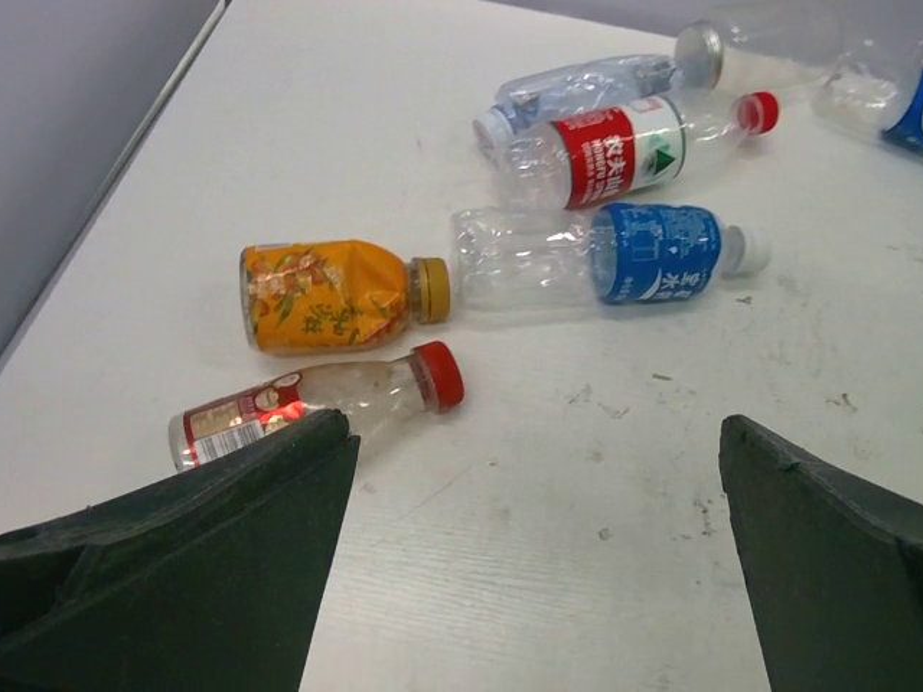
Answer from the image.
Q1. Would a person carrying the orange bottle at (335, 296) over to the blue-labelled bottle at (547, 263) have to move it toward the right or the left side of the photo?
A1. right

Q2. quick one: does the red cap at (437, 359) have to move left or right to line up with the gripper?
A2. right

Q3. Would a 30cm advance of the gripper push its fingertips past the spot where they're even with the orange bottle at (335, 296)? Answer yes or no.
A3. yes

